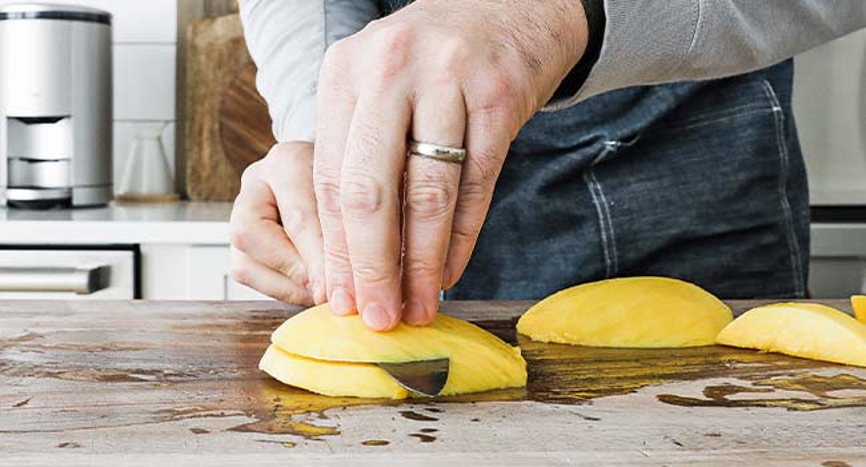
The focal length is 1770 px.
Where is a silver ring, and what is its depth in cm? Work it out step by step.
Location: (437, 152)
Opposite edges: (409, 147), (465, 156)
Span in pixels = √((465 − 409)² + (156 − 147)²) = 57 px
Real span ≈ 2.1 cm
Depth = focal length × real span / span in pixels = 1770 × 2.1 / 57 = 65.2 cm
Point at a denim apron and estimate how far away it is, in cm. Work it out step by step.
Location: (654, 195)
Opposite edges: (484, 227), (804, 163)
Span in pixels = √((804 − 484)² + (227 − 163)²) = 326 px
Real span ≈ 18.7 cm
Depth = focal length × real span / span in pixels = 1770 × 18.7 / 326 = 101.5 cm
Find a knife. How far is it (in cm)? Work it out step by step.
Location: (420, 375)
Opposite edges: (376, 363), (446, 379)
Span in pixels = √((446 − 376)² + (379 − 363)²) = 72 px
Real span ≈ 2.8 cm
Depth = focal length × real span / span in pixels = 1770 × 2.8 / 72 = 68.8 cm
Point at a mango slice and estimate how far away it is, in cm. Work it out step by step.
Location: (357, 350)
Opposite edges: (267, 352), (525, 360)
Span in pixels = √((525 − 267)² + (360 − 352)²) = 258 px
Real span ≈ 10.0 cm
Depth = focal length × real span / span in pixels = 1770 × 10.0 / 258 = 68.6 cm
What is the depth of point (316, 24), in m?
0.940
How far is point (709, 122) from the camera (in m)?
1.015
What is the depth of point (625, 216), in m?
0.998
